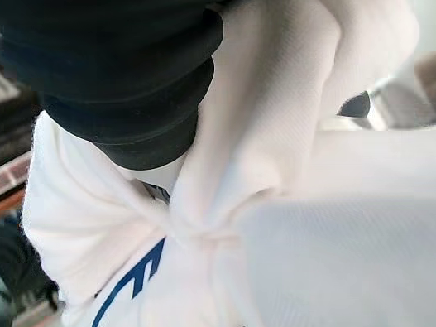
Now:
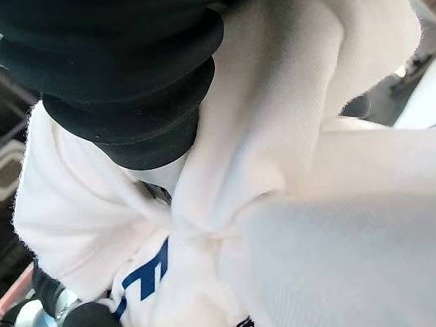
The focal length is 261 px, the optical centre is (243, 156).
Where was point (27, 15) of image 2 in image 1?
on the gripper
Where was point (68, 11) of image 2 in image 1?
on the gripper
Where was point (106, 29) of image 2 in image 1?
on the gripper
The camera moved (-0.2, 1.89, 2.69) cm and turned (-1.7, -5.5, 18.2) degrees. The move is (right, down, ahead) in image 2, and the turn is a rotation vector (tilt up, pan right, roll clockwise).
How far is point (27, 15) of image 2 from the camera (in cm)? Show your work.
Match in image 1: it moves with the camera, so can't triangulate
Depth by eye ≈ 3.8 cm
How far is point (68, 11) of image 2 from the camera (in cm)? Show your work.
Match in image 1: it moves with the camera, so can't triangulate
Depth by eye ≈ 3.9 cm
